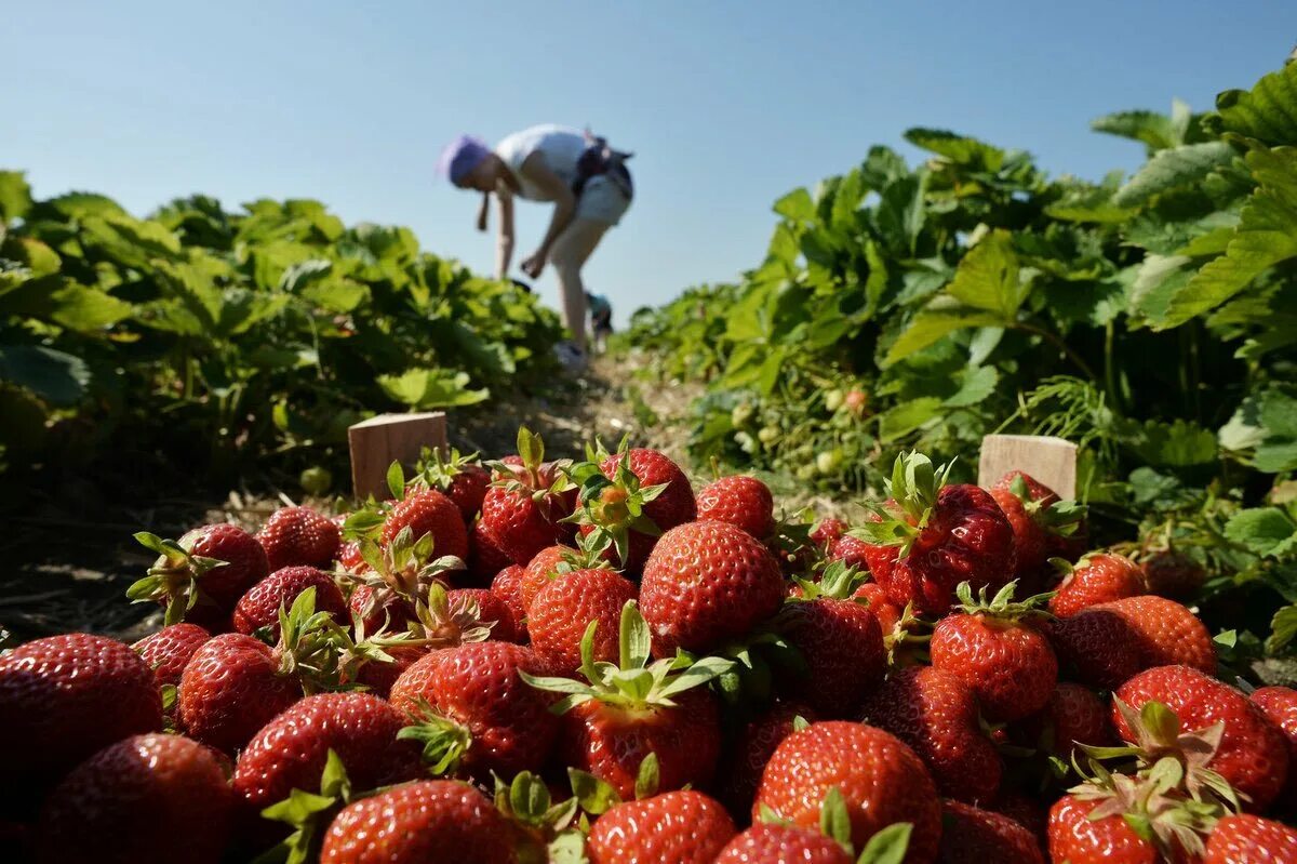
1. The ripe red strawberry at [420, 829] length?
approx. 3.6 cm
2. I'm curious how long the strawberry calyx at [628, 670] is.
approx. 4.6 cm
